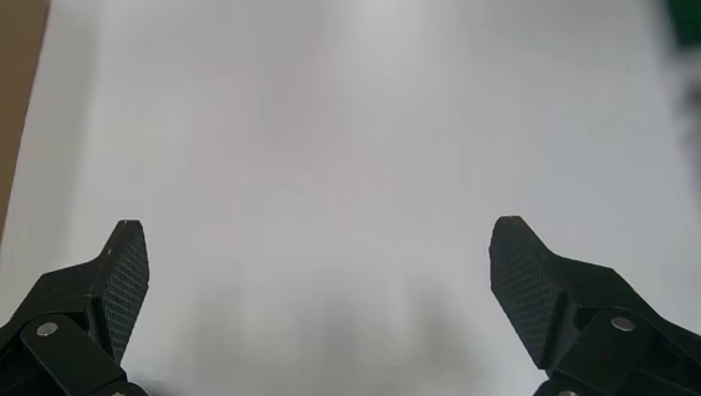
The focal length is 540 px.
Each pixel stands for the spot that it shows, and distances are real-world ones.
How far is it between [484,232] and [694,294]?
0.340 ft

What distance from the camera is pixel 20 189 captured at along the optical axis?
300 mm

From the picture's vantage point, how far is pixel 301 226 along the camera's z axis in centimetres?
29.6

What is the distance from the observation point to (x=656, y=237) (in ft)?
0.97

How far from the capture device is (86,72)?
0.32m

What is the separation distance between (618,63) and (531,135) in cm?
6.8

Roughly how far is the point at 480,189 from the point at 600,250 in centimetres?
6.7

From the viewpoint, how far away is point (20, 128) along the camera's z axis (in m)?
0.31

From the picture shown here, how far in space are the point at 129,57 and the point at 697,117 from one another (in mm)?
328

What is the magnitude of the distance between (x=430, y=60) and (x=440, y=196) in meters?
0.08

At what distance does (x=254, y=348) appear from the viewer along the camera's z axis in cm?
27.6

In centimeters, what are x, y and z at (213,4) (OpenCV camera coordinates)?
(-8.8, -12.3, 33.7)

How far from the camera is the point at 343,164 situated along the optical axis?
30.8 cm

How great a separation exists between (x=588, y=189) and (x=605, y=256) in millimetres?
37

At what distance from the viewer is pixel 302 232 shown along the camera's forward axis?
0.29 metres

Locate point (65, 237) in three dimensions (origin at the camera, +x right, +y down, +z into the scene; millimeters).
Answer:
(-163, 23, 292)

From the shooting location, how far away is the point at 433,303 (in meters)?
0.29

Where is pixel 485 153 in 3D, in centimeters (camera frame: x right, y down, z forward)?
(7.3, -2.5, 31.1)
